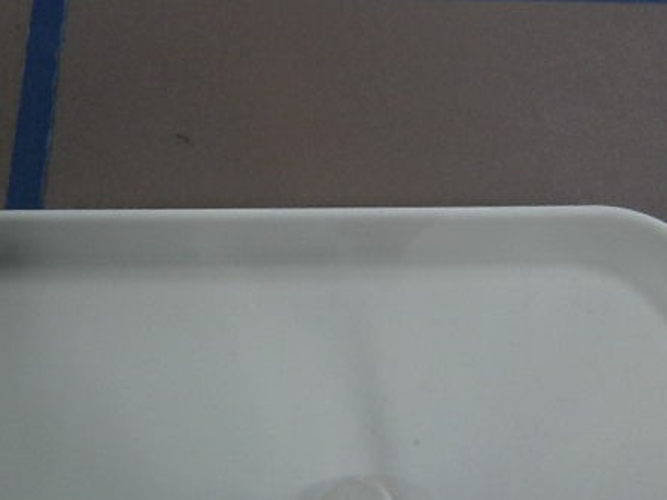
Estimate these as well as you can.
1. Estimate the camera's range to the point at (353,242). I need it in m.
0.182
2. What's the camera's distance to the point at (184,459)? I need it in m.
0.166
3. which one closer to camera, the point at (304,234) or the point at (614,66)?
point at (304,234)
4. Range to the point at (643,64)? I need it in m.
0.208
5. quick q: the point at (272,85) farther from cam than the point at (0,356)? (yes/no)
Yes
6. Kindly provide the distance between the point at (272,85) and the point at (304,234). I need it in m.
0.047
